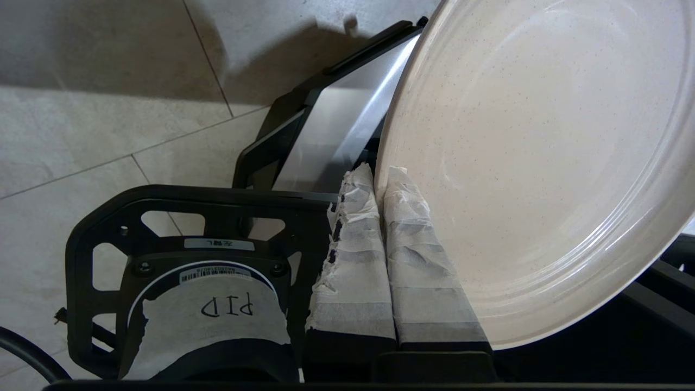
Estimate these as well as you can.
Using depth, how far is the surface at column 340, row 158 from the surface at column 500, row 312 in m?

0.322

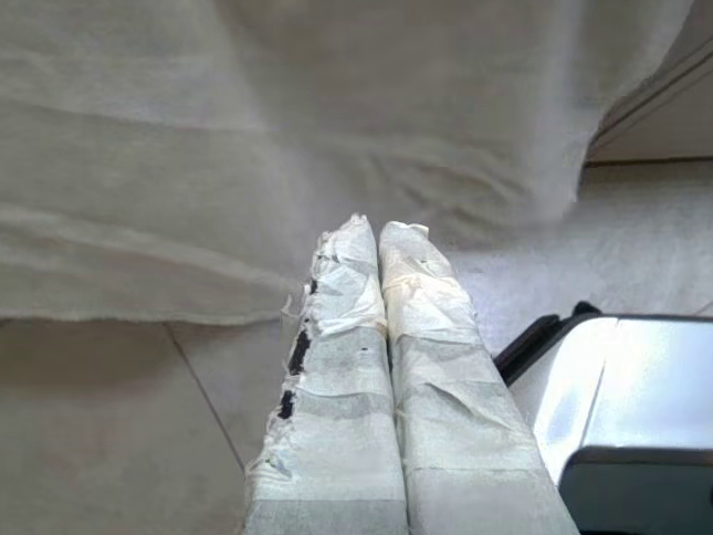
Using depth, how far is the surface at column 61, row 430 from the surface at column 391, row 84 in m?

0.485

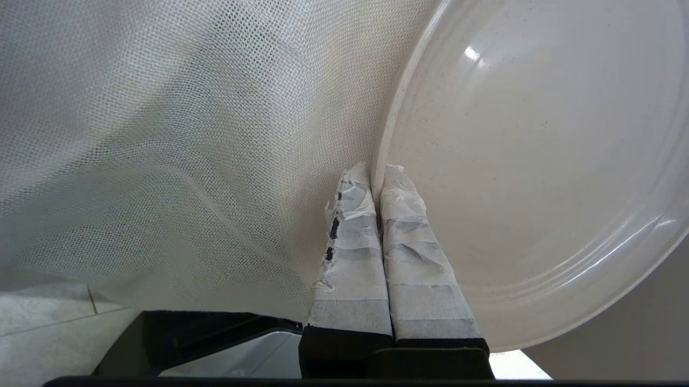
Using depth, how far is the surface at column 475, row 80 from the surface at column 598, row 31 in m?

0.065

